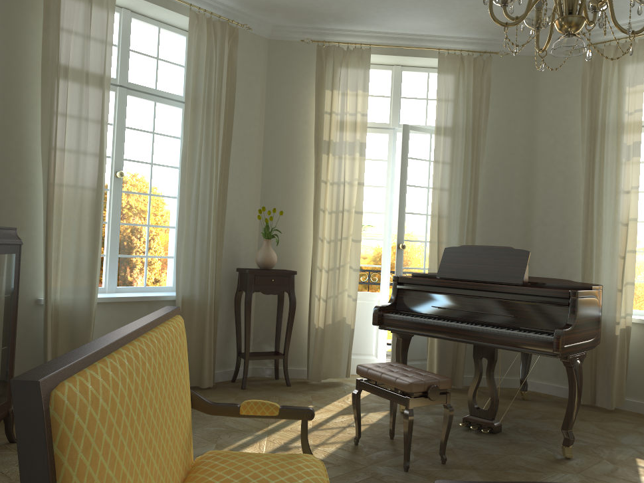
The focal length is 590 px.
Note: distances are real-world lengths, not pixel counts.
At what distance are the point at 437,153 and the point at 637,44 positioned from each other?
6.65 ft

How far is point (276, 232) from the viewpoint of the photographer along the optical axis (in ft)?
20.0

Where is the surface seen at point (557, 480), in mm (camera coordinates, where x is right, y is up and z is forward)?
(1444, -1469, 3628)

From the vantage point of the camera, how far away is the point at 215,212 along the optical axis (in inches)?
214

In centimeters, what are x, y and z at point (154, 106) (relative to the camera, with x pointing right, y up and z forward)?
(-157, 126, 550)

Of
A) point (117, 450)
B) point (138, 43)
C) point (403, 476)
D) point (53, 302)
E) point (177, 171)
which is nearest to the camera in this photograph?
point (117, 450)

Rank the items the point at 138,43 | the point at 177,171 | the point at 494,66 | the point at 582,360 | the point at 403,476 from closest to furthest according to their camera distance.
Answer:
the point at 403,476 → the point at 582,360 → the point at 138,43 → the point at 177,171 → the point at 494,66

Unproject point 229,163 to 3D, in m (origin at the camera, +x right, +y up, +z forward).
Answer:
(-0.87, 0.74, 5.53)

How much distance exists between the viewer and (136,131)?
17.7 ft

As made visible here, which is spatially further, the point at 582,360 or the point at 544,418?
the point at 544,418

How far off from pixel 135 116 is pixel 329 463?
3.50 meters

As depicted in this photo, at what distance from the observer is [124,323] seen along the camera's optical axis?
5.00 metres

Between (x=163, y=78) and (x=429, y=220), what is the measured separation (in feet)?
10.0

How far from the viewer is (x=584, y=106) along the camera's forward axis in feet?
18.7

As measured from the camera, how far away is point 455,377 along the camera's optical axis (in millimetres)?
5958

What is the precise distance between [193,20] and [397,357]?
344 cm

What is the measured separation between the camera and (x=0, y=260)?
3493 mm

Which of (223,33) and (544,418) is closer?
(544,418)

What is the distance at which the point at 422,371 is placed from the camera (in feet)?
13.0

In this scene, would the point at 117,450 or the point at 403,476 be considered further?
the point at 403,476

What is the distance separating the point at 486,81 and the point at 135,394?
541cm

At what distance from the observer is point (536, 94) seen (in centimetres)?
619

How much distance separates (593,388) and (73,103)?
17.0 ft
